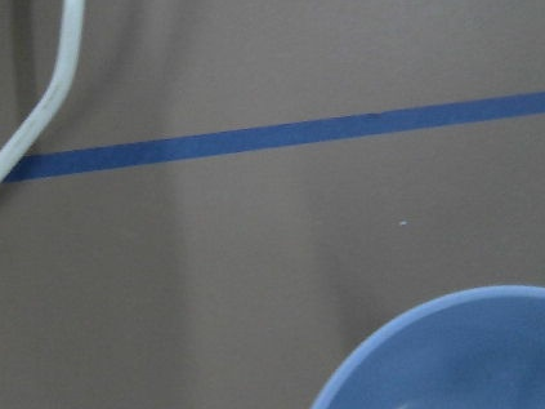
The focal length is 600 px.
Who's farther from the camera here, the surface at (223, 209) or the surface at (473, 404)?
Options: the surface at (473, 404) | the surface at (223, 209)
the surface at (223, 209)
I want the one farther from the camera, the surface at (63, 75) or the surface at (392, 32).
Options: the surface at (63, 75) | the surface at (392, 32)
the surface at (392, 32)
Which one is farther, camera-wise: the surface at (92, 364) or the surface at (436, 119)?
Options: the surface at (92, 364) | the surface at (436, 119)
the surface at (436, 119)
For this image, is the surface at (452, 31) less than 60cm away from the camera?
Options: Yes | No
Yes
